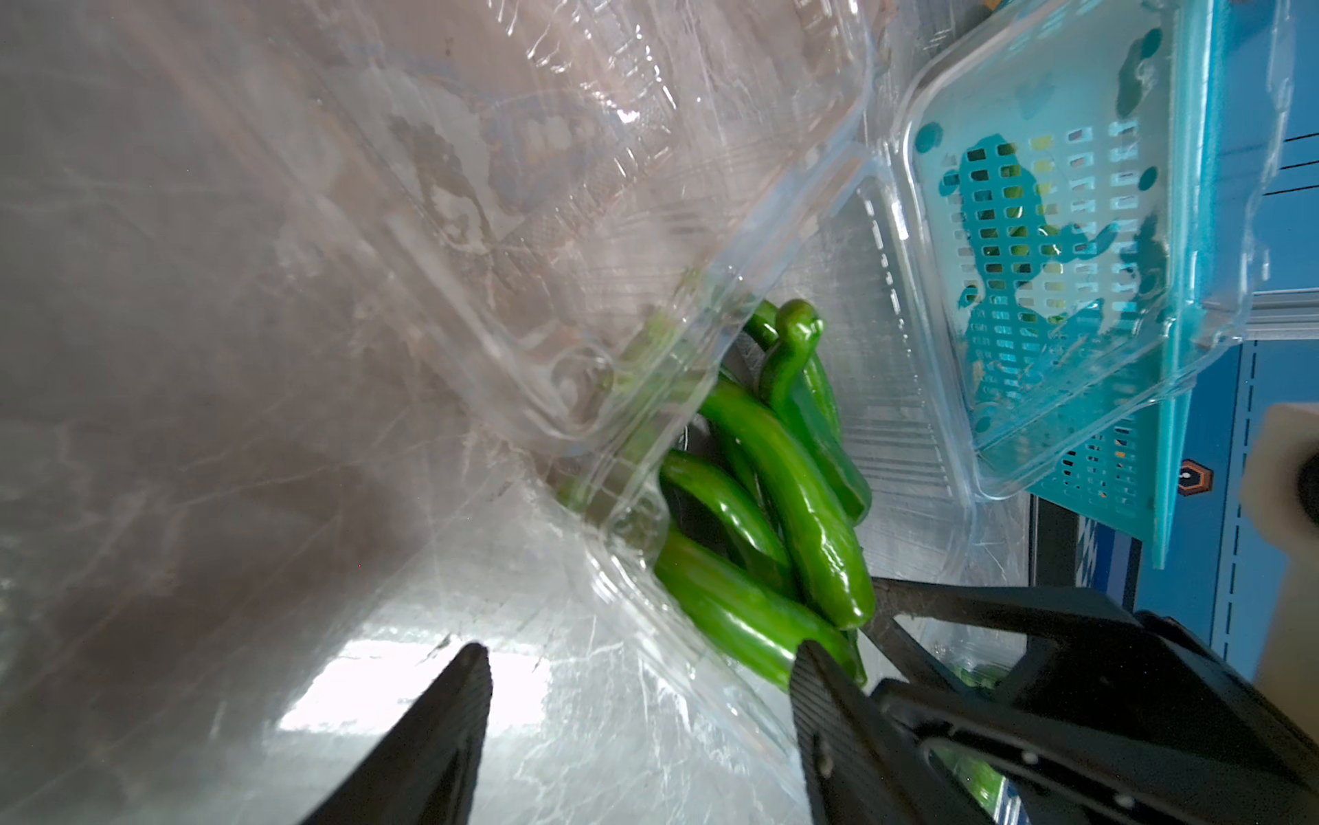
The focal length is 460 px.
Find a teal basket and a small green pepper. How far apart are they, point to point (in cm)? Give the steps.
Teal basket: at (1083, 245), depth ≈ 22.3 cm
Small green pepper: at (753, 623), depth ≈ 12.4 cm
Gap in the image plane ≈ 22.3 cm
Depth gap = 22.3 - 12.4 = 9.9 cm
Distance = sqrt(gap in the image plane^2 + depth gap^2) = sqrt(22.3^2 + 9.9^2) = 24.4 cm
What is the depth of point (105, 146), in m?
0.077
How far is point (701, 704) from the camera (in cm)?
18.4
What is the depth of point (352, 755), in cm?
10.8
